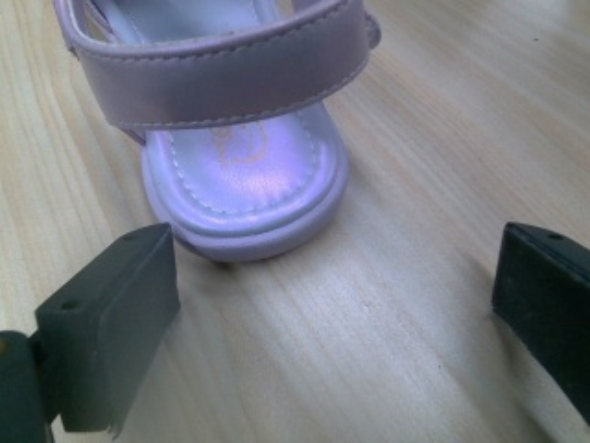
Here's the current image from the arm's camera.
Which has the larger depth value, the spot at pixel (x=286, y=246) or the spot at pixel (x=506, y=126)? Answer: The spot at pixel (x=506, y=126).
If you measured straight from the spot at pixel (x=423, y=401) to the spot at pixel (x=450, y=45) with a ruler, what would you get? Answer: 12.5cm.
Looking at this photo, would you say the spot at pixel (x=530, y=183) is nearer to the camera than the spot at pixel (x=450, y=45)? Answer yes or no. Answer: Yes.
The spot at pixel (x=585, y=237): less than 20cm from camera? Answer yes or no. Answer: Yes.
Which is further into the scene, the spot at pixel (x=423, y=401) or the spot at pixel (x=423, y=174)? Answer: The spot at pixel (x=423, y=174).
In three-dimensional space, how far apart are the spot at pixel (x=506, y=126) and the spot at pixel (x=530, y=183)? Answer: 2.2cm.
